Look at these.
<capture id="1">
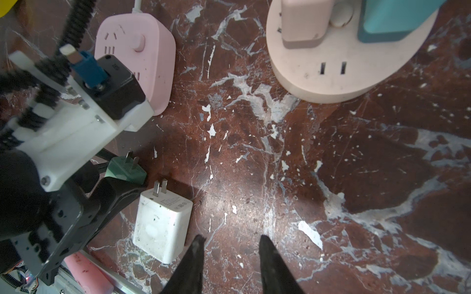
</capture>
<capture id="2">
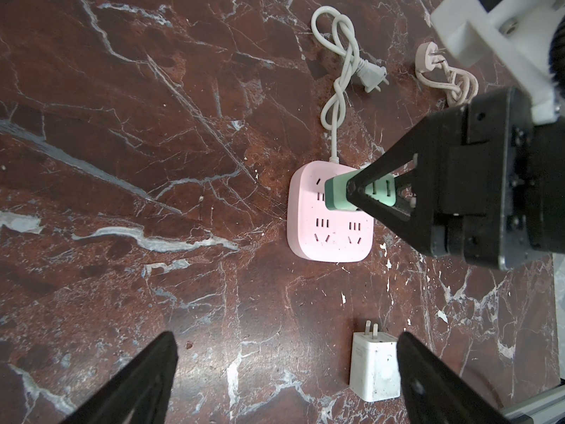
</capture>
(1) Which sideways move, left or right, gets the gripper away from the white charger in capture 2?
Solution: Left
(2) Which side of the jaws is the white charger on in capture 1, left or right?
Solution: Left
